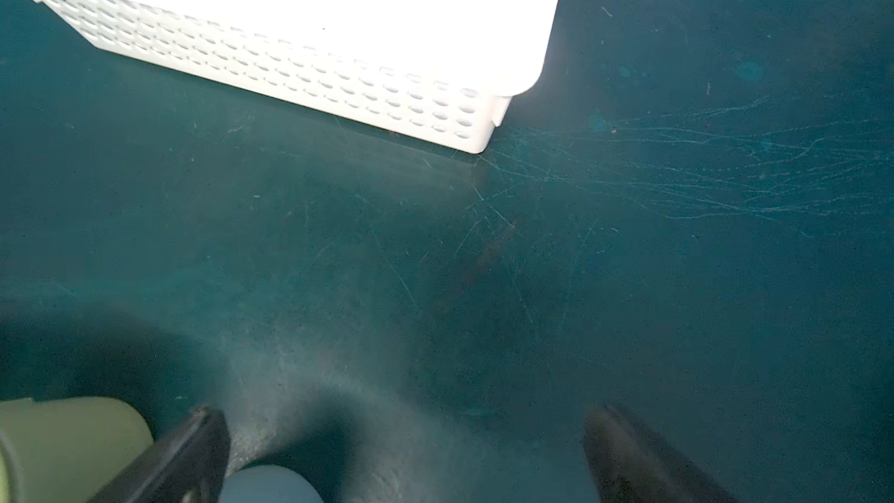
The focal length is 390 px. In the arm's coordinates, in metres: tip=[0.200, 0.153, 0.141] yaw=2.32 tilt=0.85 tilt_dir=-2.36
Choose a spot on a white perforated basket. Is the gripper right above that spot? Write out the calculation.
White perforated basket: pixel (312, 21)
Where the gripper would land: (410, 410)
Error right in the image ~ -0.076 m
Error up in the image ~ 0.263 m
Image right, in the arm's axes = (cos(yaw), sin(yaw)) = (cos(2.32), sin(2.32)) = (-0.681, 0.732)
Image up, in the arm's axes = (-sin(yaw), cos(yaw)) = (-0.732, -0.681)
Move = error right * image right + error up * image up = -0.076 * (-0.681, 0.732) + 0.263 * (-0.732, -0.681) = (-0.141, -0.235) m
Goal = tip + move = (0.200, 0.153) + (-0.141, -0.235) = (0.059, -0.082) m
Distance to move = sqrt((-0.141)**2 + (-0.235)**2) = 0.274 m
Lined up (within 0.02 m)? 0.274 >= 0.02, so no
